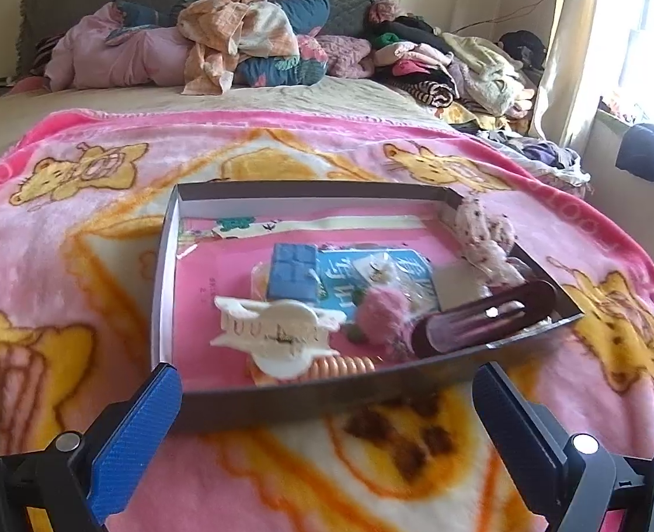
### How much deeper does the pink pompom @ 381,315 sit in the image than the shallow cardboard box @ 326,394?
The pink pompom @ 381,315 is 48 millimeters farther back.

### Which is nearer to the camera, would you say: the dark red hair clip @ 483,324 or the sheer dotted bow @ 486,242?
Going with the dark red hair clip.

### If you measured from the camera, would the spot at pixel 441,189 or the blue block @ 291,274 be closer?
Should be the blue block @ 291,274.

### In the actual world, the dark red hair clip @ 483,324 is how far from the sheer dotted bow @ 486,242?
About 75 millimeters.

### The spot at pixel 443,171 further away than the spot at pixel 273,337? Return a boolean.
true

